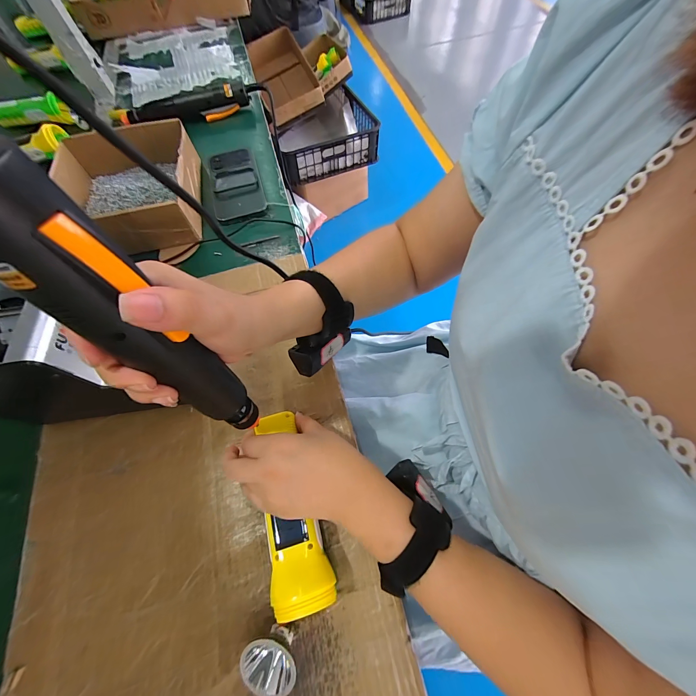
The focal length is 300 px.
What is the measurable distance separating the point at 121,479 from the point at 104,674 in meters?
0.153

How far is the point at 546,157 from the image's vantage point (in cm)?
17.8

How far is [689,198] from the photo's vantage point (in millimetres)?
131

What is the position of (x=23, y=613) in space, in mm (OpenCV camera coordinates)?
(-291, 238, 272)

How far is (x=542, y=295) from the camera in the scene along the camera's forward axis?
0.583ft

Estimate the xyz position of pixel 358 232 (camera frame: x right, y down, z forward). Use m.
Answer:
(0.052, -0.588, 1.557)

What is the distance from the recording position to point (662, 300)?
0.452 ft

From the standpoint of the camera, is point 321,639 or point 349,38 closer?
point 321,639

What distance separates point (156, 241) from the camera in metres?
0.439

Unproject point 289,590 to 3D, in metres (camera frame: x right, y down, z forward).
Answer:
(-0.045, 0.186, 0.233)

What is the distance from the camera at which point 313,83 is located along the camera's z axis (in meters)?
1.196

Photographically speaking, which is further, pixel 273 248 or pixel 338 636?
pixel 273 248

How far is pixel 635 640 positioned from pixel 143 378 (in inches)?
10.50

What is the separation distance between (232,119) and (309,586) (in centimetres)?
74.6

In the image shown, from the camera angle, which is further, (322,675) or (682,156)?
(322,675)

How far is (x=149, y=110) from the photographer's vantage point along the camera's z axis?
570 mm

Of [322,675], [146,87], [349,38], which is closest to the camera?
[322,675]

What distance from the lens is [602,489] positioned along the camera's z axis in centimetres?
13.6

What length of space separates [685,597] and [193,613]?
337 millimetres

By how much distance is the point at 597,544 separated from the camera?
137 mm

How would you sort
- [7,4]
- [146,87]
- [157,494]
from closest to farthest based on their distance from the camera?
[157,494], [146,87], [7,4]

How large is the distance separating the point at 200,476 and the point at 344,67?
144.6cm

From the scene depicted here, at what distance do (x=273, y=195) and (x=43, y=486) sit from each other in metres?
0.470
